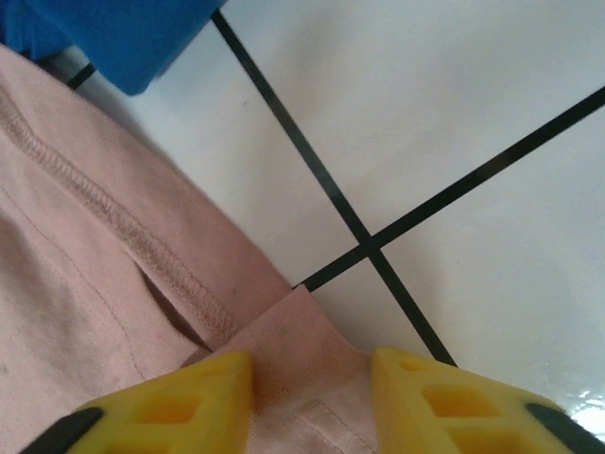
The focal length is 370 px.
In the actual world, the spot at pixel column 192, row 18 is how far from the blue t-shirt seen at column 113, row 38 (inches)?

~0.9 inches

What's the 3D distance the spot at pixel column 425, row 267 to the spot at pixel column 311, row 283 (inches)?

~1.2 inches

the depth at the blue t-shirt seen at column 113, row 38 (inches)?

~4.0 inches

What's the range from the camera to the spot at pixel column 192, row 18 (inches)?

~4.1 inches

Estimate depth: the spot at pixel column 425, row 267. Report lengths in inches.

~3.9 inches

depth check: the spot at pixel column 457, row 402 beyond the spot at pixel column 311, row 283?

no

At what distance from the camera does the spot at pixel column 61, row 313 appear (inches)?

~5.0 inches

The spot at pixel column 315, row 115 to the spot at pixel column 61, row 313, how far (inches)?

~4.2 inches

